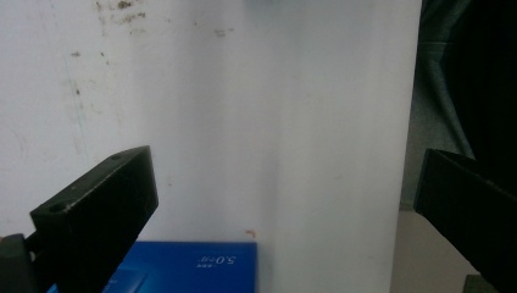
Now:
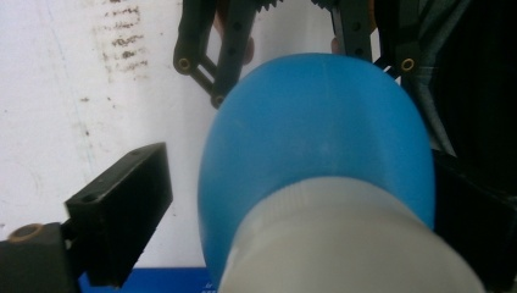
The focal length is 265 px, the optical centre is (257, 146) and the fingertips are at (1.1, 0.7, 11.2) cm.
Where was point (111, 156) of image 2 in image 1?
[104, 118]
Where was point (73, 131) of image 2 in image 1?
[62, 89]
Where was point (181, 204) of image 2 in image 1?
[178, 174]
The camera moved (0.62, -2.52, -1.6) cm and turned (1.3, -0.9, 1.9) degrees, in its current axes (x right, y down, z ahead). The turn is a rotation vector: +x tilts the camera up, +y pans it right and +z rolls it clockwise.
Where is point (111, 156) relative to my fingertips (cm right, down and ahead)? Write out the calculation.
Match in image 1: (104, 118)
Lens distortion: small
With the camera's turn undone = (104, 118) rotated by (-1.3, 0.9, -1.9) degrees = (109, 129)
Shift in y = 129 - 156 = -27 px
Pixels from centre = 129 - 146 = -17 px
Depth = (focal length · move down - pixels from centre · move ahead) / shift = (265 · (-2.52) - (-17) · (-1.6)) / (-27) = (-667.8 - 27.2) / (-27) = -695 / (-27) = 25.7 cm
Right of the camera = (x - centre x) · depth / focal length = (111 - 257) · 25.7 / 265 = -14.2 cm
Down from the camera = (y - centre y) · depth / focal length = (156 - 146) · 25.7 / 265 = 1.0 cm
Offset = (right, down, depth) - fingertips = (-14.2, 1.0, 25.7) - (1.1, 0.7, 11.2) = (-15.3, 0.3, 14.5) cm
Between the fingers? no
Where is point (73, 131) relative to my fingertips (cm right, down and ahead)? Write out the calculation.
Match in image 1: (62, 89)
Lens distortion: small
With the camera's turn undone = (62, 89) rotated by (-1.3, 0.9, -1.9) degrees = (68, 102)
Shift in y = 102 - 131 = -29 px
Pixels from centre = 102 - 146 = -44 px
Depth = (focal length · move down - pixels from centre · move ahead) / shift = (265 · (-2.52) - (-44) · (-1.6)) / (-29) = (-667.8 - 70.4) / (-29) = -738.2 / (-29) = 25.5 cm
Right of the camera ≈ -17.9 cm
Down from the camera ≈ -1.4 cm
Offset = (right, down, depth) - fingertips = (-17.9, -1.4, 25.5) - (1.1, 0.7, 11.2) = (-19.0, -2.1, 14.3) cm
Between the fingers? no
